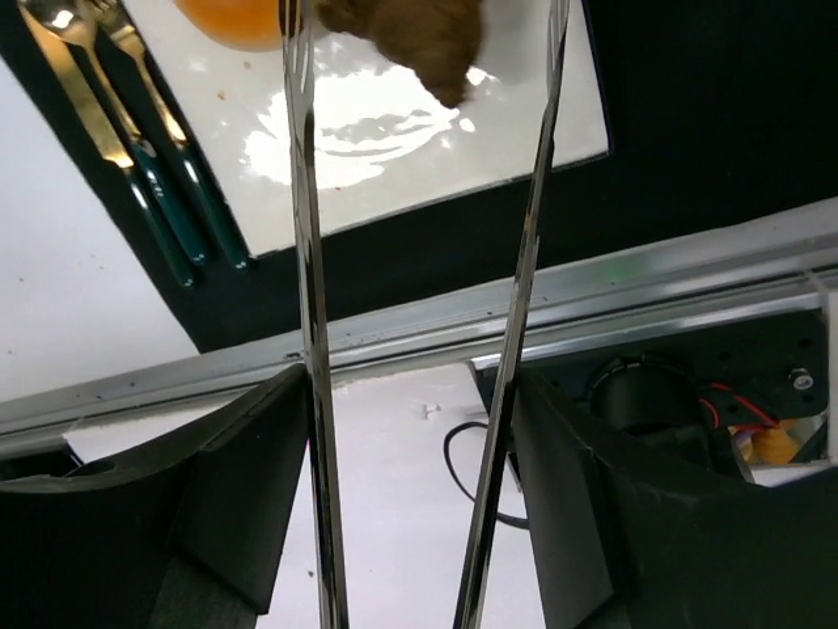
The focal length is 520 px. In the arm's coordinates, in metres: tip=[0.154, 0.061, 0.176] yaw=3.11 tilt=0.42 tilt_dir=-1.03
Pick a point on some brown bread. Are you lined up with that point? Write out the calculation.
Brown bread: pixel (419, 33)
Where the gripper would land: (488, 208)
Error right in the picture ≈ -0.032 m
Error up in the picture ≈ 0.085 m
Picture right, in the arm's axes = (cos(yaw), sin(yaw)) = (cos(3.11), sin(3.11)) = (-1.000, 0.032)
Picture up, in the arm's axes = (-sin(yaw), cos(yaw)) = (-0.032, -1.000)
Move = error right · picture right + error up · picture up = -0.032 · (-1.000, 0.032) + 0.085 · (-0.032, -1.000) = (0.029, -0.086) m
Target = tip + move = (0.154, 0.061) + (0.029, -0.086) = (0.183, -0.025) m
Length of the move = √(0.029² + (-0.086)²) = 0.091 m
Lined up (within 0.02 m)? 0.091 ≥ 0.02, so no
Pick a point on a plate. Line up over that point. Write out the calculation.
Plate: pixel (432, 144)
Where the gripper would land: (488, 208)
Error right in the picture ≈ -0.030 m
Error up in the picture ≈ 0.034 m
Picture right, in the arm's axes = (cos(yaw), sin(yaw)) = (cos(3.11), sin(3.11)) = (-1.000, 0.032)
Picture up, in the arm's axes = (-sin(yaw), cos(yaw)) = (-0.032, -1.000)
Move = error right · picture right + error up · picture up = -0.030 · (-1.000, 0.032) + 0.034 · (-0.032, -1.000) = (0.029, -0.035) m
Target = tip + move = (0.154, 0.061) + (0.029, -0.035) = (0.183, 0.026) m
Length of the move = √(0.029² + (-0.035)²) = 0.045 m
Lined up before moving (within 0.02 m)? 0.045 ≥ 0.02, so no
